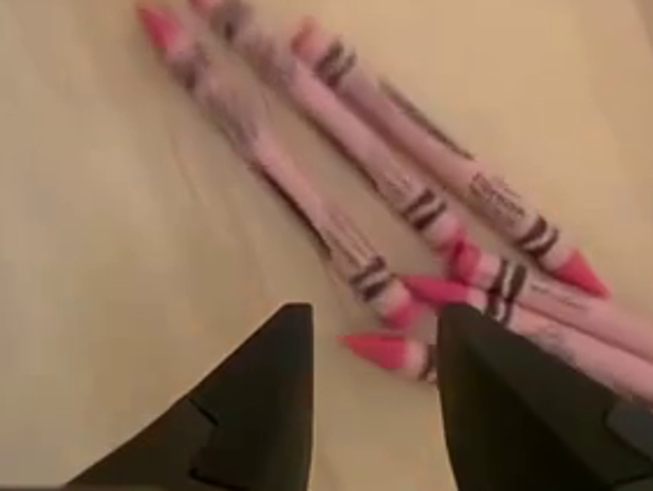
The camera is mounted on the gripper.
At what distance from the camera does the point at (521, 189) appear? Reply in plain English.
From the viewpoint of this photo, the point at (521, 189) is 7.0 inches away.
What distance is the point at (345, 184) from the camera at? Reply in plain English.
The estimated depth of the point at (345, 184) from the camera is 6.7 inches.
How far apart, point to point, are the point at (296, 3) and the point at (128, 447)? Reply in plain English.
The estimated distance from the point at (128, 447) to the point at (296, 3) is 5.1 inches.
Depth estimate for the point at (180, 385), please. Reply in plain English.
The point at (180, 385) sits 6.4 inches from the camera.
Is the point at (296, 3) more remote from the camera than the point at (128, 447)? Write 1 for yes and 0 for no.
1
What's the depth to the point at (563, 210)? Reply in plain English.
From the viewpoint of this photo, the point at (563, 210) is 7.1 inches away.
what is distance of the point at (359, 247) to the camera
Reply in plain English.
The estimated depth of the point at (359, 247) from the camera is 6.6 inches.
